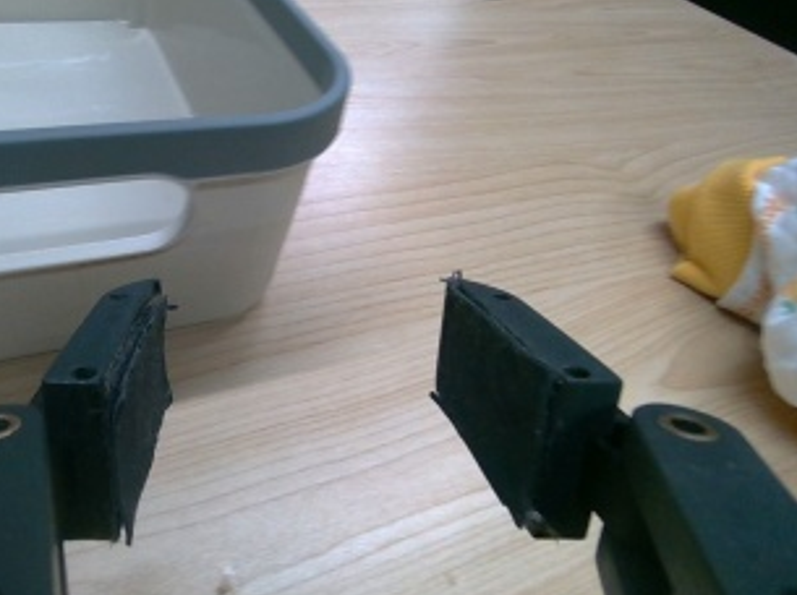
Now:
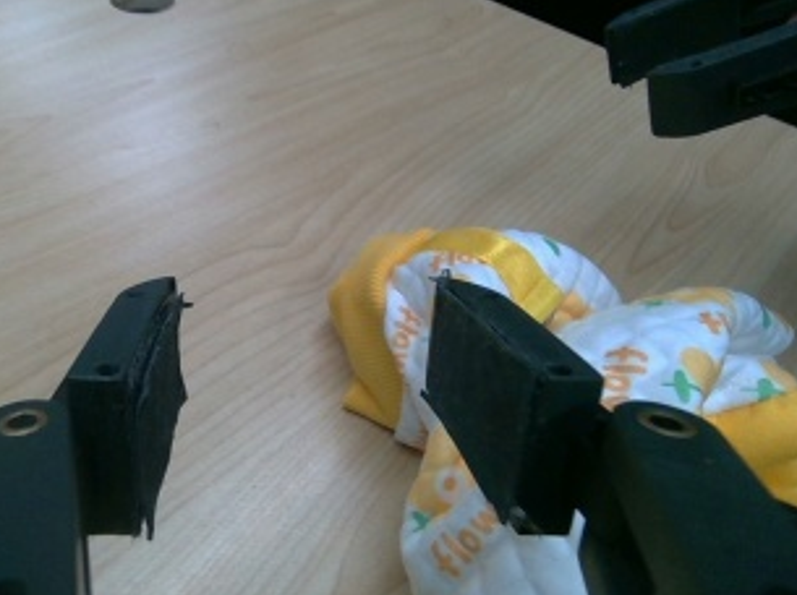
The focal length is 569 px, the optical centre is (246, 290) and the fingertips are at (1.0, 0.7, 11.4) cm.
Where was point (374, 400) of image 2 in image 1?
[707, 272]
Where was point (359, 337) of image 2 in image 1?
[711, 217]
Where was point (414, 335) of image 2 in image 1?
[780, 211]
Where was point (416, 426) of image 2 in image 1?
[756, 287]
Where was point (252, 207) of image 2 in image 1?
[583, 140]
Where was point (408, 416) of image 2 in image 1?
[750, 277]
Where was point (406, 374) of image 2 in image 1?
[769, 235]
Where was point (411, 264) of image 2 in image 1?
[785, 164]
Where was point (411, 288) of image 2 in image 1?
[782, 179]
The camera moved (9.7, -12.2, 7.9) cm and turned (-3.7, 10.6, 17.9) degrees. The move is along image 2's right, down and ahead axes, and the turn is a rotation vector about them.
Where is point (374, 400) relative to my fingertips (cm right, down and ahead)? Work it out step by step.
Match in image 1: (707, 272)
Lens distortion: small
Without the rotation = (707, 272) rotated by (3.7, -10.6, -17.9) degrees = (530, 129)
Disparity in y = 129 − 400 = -271 px
Pixels from centre = 129 − 290 = -161 px
Depth = (focal length × move down − pixels from centre × move ahead) / disparity = (569 × (-12.2) − (-161) × 7.9) / (-271) = (-6941.8 − (-1271.9)) / (-271) = -5669.9 / (-271) = 20.9 cm
Right of the camera = (x − centre x) × depth / focal length = (374 − 246) × 20.9 / 569 = 4.7 cm
Down from the camera = (y − centre y) × depth / focal length = (400 − 290) × 20.9 / 569 = 4.0 cm
Offset = (right, down, depth) − fingertips = (4.7, 4.0, 20.9) − (1.0, 0.7, 11.4) = (3.7, 3.3, 9.5) cm
Between the fingers? no
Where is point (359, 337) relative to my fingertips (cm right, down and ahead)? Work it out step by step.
Match in image 1: (711, 217)
Lens distortion: small
Without the rotation = (711, 217) rotated by (3.7, -10.6, -17.9) degrees = (520, 79)
Disparity in y = 79 − 337 = -258 px
Pixels from centre = 79 − 290 = -211 px
Depth = (focal length × move down − pixels from centre × move ahead) / disparity = (569 × (-12.2) − (-211) × 7.9) / (-258) = (-6941.8 − (-1666.9)) / (-258) = -5274.9 / (-258) = 20.4 cm
Right of the camera = (x − centre x) × depth / focal length = (359 − 246) × 20.4 / 569 = 4.1 cm
Down from the camera = (y − centre y) × depth / focal length = (337 − 290) × 20.4 / 569 = 1.7 cm
Offset = (right, down, depth) − fingertips = (4.1, 1.7, 20.4) − (1.0, 0.7, 11.4) = (3.1, 1.0, 9.0) cm
Between the fingers? no
